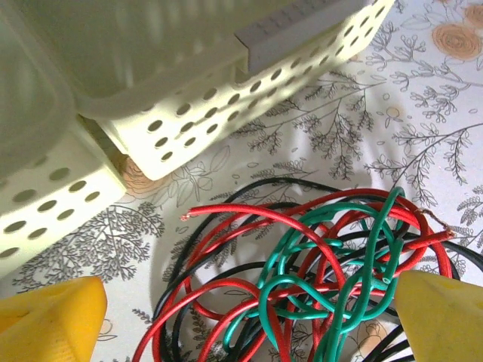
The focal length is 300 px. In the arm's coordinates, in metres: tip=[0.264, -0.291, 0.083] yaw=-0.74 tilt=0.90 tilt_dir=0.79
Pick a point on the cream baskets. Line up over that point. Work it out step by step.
Cream baskets: at (226, 113)
Where the gripper would land: (246, 296)
Gap right in the picture ≈ -0.008 m
Gap up in the picture ≈ 0.094 m
Picture right, in the arm's axes = (cos(yaw), sin(yaw)) = (cos(-0.74), sin(-0.74)) = (0.738, -0.674)
Picture up, in the arm's axes = (-sin(yaw), cos(yaw)) = (0.674, 0.738)
Move = gap right · picture right + gap up · picture up = -0.008 · (0.738, -0.674) + 0.094 · (0.674, 0.738) = (0.057, 0.075) m
Goal = tip + move = (0.264, -0.291) + (0.057, 0.075) = (0.321, -0.216) m
Distance to move = √(0.057² + 0.075²) = 0.094 m
Lined up already (within 0.02 m)? 0.094 ≥ 0.02, so no
